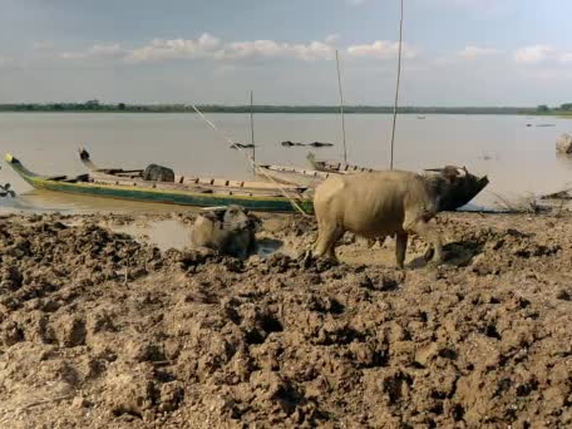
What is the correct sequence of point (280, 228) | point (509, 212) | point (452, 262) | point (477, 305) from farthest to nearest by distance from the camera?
1. point (509, 212)
2. point (280, 228)
3. point (452, 262)
4. point (477, 305)

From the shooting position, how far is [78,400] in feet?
13.9

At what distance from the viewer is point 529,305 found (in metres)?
5.68

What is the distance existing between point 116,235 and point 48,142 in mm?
33117

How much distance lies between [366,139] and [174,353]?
4441cm

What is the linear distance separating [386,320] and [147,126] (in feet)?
227

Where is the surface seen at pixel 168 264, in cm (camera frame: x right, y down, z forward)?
(-149, 63, 776)

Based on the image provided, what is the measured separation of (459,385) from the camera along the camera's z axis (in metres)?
4.18

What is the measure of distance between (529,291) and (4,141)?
3972 cm

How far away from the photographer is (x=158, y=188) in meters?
14.6

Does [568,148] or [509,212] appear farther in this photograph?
[568,148]

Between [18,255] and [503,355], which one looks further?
[18,255]

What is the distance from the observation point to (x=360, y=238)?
404 inches

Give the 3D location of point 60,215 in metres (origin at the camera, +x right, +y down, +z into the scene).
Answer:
(-4.87, 0.01, 13.36)

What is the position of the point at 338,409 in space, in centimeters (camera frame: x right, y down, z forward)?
(35, 132, 409)

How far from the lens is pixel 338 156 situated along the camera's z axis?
34989mm

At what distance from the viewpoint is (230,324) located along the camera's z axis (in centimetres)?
520

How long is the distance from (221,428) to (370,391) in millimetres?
1076

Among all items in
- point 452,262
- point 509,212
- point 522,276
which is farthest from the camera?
point 509,212

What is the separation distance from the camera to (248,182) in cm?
1501

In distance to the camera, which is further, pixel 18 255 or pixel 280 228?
pixel 280 228

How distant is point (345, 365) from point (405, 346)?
61 centimetres

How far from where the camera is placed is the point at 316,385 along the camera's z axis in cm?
430
